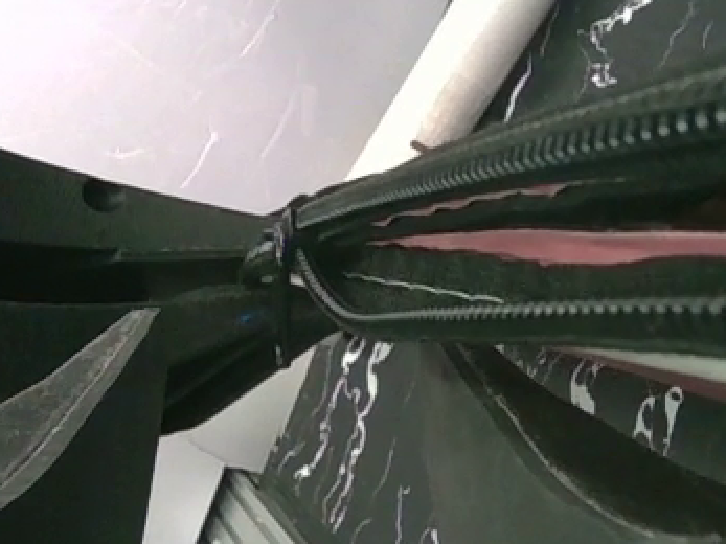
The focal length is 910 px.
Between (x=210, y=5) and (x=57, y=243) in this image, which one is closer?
(x=57, y=243)

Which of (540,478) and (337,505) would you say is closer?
(540,478)

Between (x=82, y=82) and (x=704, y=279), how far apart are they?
2.379 feet

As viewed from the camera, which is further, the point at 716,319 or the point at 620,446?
the point at 620,446

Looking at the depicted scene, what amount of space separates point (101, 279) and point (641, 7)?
1.644 feet

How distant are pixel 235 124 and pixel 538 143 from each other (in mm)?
733

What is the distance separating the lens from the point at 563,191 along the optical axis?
92 mm

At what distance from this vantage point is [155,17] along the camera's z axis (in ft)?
2.451

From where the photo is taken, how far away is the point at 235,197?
81.5 centimetres

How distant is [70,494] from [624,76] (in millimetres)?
557

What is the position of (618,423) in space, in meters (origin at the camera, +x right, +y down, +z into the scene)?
(0.139, 0.083, 0.514)

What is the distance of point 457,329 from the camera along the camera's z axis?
0.351ft

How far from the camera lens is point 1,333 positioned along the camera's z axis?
0.167 metres

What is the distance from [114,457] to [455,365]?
0.045 meters

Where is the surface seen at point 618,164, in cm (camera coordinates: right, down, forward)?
(2.3, -1.0, 8.2)

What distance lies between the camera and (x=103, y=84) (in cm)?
74.0

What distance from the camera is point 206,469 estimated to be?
2.829 ft

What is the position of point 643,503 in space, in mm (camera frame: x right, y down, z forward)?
(23, 19, 77)

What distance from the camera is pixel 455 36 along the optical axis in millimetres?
665

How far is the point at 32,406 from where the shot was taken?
0.326ft

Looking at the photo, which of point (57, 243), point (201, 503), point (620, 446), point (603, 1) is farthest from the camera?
point (201, 503)

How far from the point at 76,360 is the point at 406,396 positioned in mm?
573

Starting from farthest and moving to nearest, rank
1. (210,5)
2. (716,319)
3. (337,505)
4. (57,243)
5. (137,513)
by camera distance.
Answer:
(210,5), (337,505), (57,243), (137,513), (716,319)
